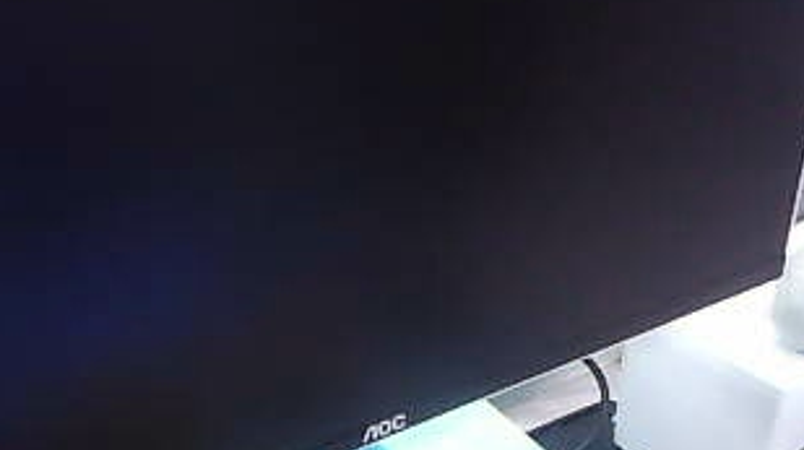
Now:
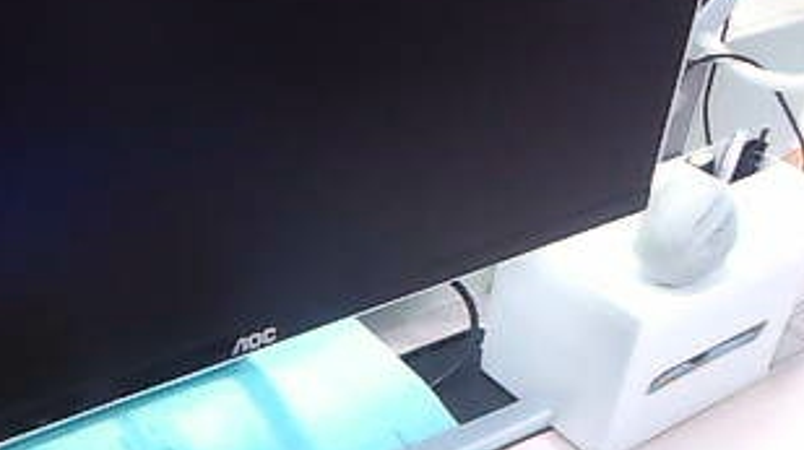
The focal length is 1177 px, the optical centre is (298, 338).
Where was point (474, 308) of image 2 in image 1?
[604, 381]
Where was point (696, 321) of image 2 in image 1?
out of view
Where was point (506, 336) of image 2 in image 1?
[640, 409]
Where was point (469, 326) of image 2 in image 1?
[599, 399]
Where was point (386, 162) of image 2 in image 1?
[510, 246]
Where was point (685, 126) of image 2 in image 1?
out of view
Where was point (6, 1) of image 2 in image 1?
[139, 119]
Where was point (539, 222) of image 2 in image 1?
[670, 296]
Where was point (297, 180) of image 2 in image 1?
[422, 269]
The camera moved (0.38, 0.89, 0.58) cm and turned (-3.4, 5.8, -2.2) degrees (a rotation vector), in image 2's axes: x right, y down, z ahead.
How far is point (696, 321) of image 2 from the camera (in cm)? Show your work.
In image 1: out of view, so can't triangulate
Depth ≈ 73.4 cm
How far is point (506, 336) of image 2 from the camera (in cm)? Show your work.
In image 1: (640, 409)
Lens distortion: small
Corrected for the turn = (640, 409) rotated by (3.4, -5.8, 2.2) degrees = (512, 349)
Parallax in y = 349 - 336 = 13 px
Pixels from centre = 349 - 338 = 11 px
Depth = (focal length * move down - pixels from centre * move ahead) / parallax = (1177 * 0.89 - 11 * 0.58) / 13 = (1047.53 - 6.38) / 13 = 1041.15 / 13 = 80.1 cm
